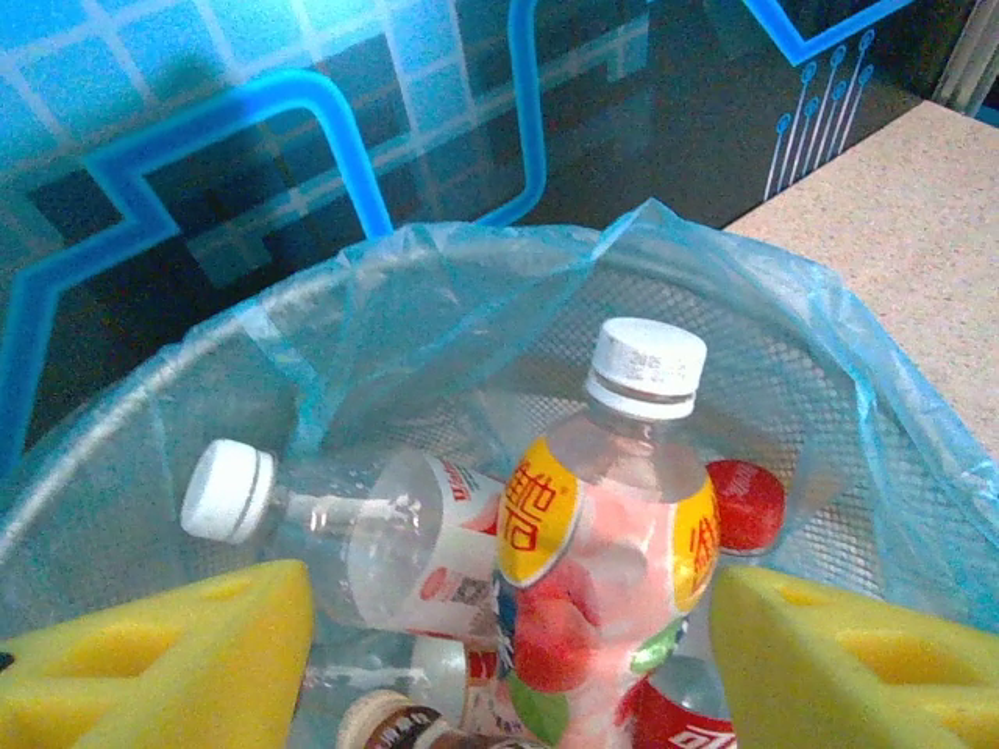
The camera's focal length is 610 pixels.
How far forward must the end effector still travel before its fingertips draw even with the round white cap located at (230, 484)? 8.5 centimetres.
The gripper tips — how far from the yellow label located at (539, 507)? 7.7 centimetres.
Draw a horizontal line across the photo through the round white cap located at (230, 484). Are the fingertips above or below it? Below.
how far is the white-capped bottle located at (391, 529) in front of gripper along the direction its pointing 9.4 centimetres.
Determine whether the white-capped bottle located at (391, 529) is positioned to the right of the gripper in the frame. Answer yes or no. No.
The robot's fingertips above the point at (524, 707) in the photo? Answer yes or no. Yes.
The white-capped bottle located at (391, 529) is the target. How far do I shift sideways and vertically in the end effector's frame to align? 4.0 centimetres left, 7.0 centimetres down.
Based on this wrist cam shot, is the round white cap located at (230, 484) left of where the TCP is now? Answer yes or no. Yes.
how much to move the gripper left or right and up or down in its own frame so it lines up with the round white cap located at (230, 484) 8.8 centimetres left, 4.5 centimetres down.
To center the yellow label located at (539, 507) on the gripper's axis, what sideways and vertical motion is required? 0.9 centimetres right, 3.8 centimetres down.
